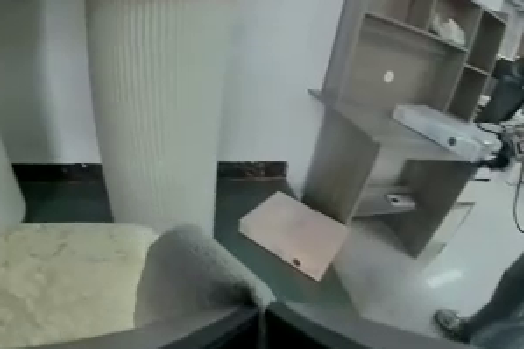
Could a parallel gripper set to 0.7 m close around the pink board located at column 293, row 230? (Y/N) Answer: Y.
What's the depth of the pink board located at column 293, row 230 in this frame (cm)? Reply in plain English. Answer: The z-distance from the camera to the pink board located at column 293, row 230 is 92.7 cm.
